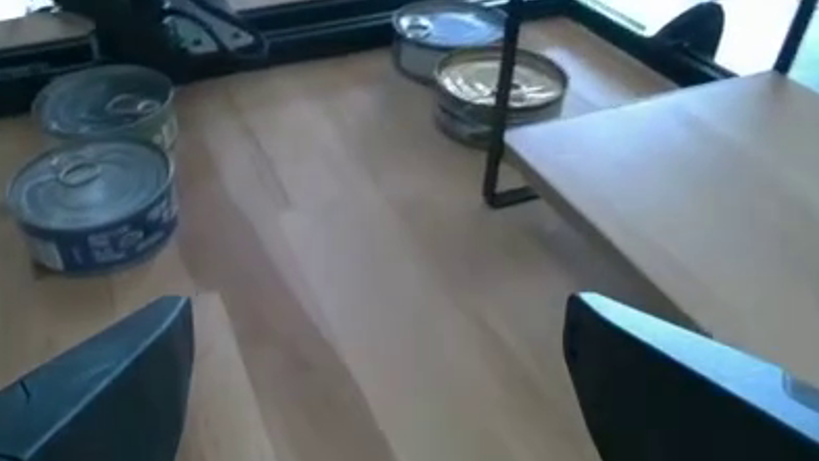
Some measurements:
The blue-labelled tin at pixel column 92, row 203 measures 8 cm across.
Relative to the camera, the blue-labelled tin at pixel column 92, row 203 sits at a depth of 34 cm.
